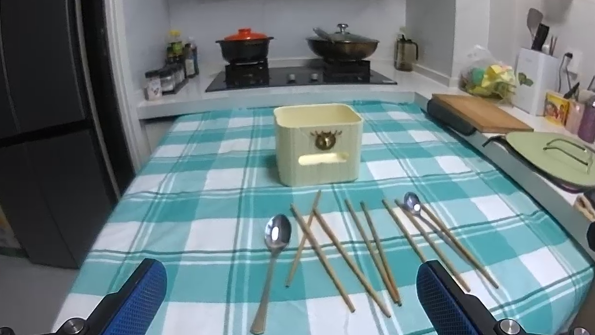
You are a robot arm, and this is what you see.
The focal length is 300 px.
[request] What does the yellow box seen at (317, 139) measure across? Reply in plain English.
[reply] It's about 161 millimeters across.
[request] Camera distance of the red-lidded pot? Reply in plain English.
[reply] I'd say 1124 millimeters.
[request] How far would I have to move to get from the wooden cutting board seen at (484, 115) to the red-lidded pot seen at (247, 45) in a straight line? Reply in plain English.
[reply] Looks like 910 millimeters.
